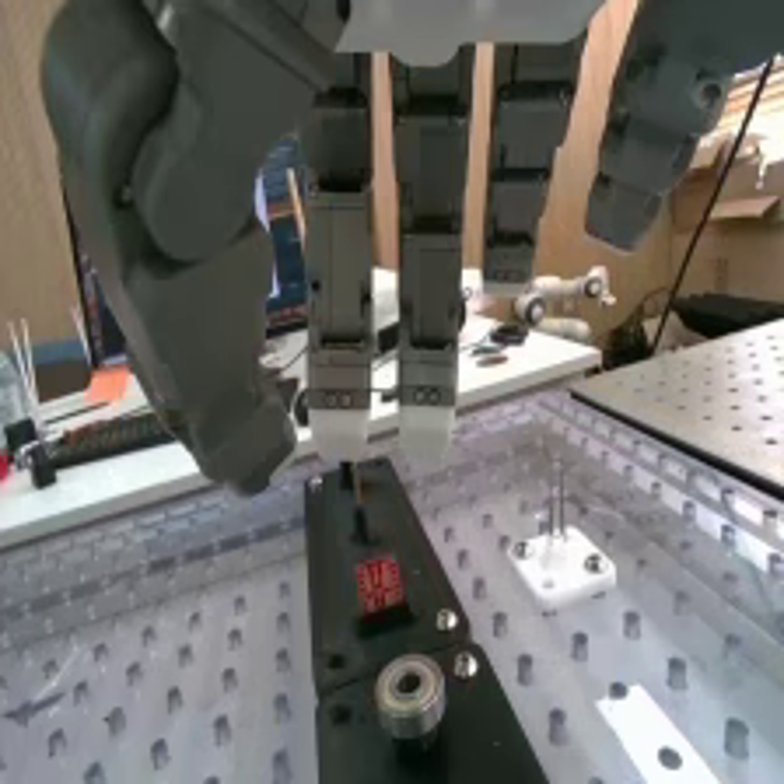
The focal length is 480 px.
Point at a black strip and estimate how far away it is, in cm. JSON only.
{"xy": [481, 743], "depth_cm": 15.7}
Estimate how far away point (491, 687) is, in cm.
17.5
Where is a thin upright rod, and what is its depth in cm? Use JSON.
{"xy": [358, 509], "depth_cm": 29.1}
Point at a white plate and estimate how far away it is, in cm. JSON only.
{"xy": [561, 568], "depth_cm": 22.5}
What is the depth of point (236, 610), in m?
0.259
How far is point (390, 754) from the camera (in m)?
0.159
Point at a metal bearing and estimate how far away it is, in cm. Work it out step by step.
Position in the image: (411, 694)
Opposite edges: (376, 700), (446, 700)
Size in the image = 446 - 376 = 70 px
Physical size: about 2.3 cm
Distance = focal length * physical size / size in the image = 480 * 2.3 / 70 = 15.8 cm
